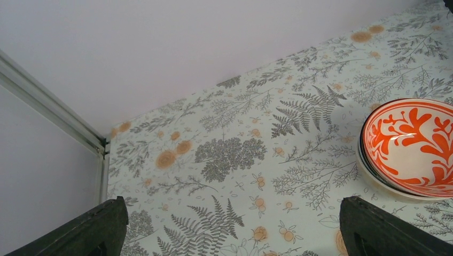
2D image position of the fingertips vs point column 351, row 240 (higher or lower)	higher
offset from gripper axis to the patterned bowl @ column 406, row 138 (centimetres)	22.3 to the right, 6.4 down
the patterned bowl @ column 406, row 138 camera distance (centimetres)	29.0
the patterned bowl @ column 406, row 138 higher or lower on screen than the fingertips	higher
